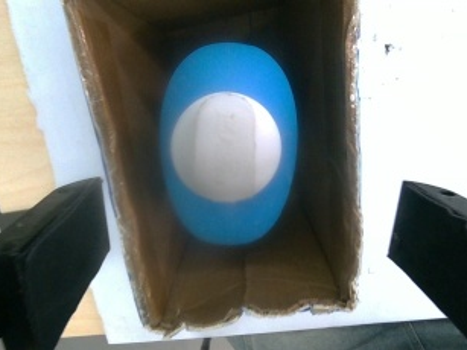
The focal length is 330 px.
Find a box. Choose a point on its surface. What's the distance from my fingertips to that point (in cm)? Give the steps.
Where the fingertips would meet: at (244, 204), depth ≈ 11.4 cm
Box: at (201, 282), depth ≈ 17.7 cm
Forward = object depth - fingertip depth = 17.7 - 11.4 = 6.3 cm
Right of the fingertips ≈ -1.8 cm
Down from the fingertips ≈ 4.6 cm
Total distance = sqrt(forward^2 + right^2 + down^2) = sqrt(6.3^2 + (-1.8)^2 + 4.6^2) = 8.0 cm
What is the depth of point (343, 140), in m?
0.13
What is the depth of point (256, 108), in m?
0.09
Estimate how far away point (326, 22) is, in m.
0.13
